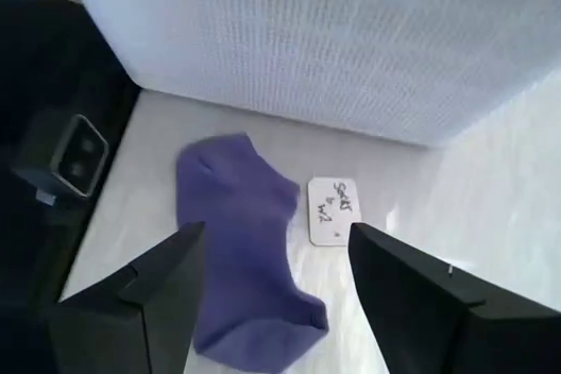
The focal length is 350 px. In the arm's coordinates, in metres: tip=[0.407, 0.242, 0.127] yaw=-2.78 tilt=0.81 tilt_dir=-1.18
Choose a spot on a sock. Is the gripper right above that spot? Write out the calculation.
Sock: at (243, 257)
Going straight down, the gripper lands at: (270, 290)
Gap right in the image ~ -0.016 m
Gap up in the image ~ 0.020 m
Image right, in the arm's axes = (cos(yaw), sin(yaw)) = (cos(-2.78), sin(-2.78)) = (-0.935, -0.354)
Image up, in the arm's axes = (-sin(yaw), cos(yaw)) = (0.354, -0.935)
Move = gap right * image right + gap up * image up = -0.016 * (-0.935, -0.354) + 0.020 * (0.354, -0.935) = (0.022, -0.013) m
Target = tip + move = (0.407, 0.242) + (0.022, -0.013) = (0.429, 0.229) m
Length of the move = sqrt(0.022**2 + (-0.013)**2) = 0.026 m
Lined up (within 0.02 m)? 0.026 >= 0.02, so no
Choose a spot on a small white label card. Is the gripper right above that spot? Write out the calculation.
Small white label card: at (333, 210)
Going straight down, the gripper lands at: (270, 290)
Gap right in the image ~ 0.046 m
Gap up in the image ~ 0.057 m
Image right, in the arm's axes = (cos(yaw), sin(yaw)) = (cos(-2.78), sin(-2.78)) = (-0.935, -0.354)
Image up, in the arm's axes = (-sin(yaw), cos(yaw)) = (0.354, -0.935)
Move = gap right * image right + gap up * image up = 0.046 * (-0.935, -0.354) + 0.057 * (0.354, -0.935) = (-0.023, -0.070) m
Target = tip + move = (0.407, 0.242) + (-0.023, -0.070) = (0.384, 0.172) m
Length of the move = sqrt((-0.023)**2 + (-0.070)**2) = 0.074 m
Lined up (within 0.02 m)? 0.074 >= 0.02, so no
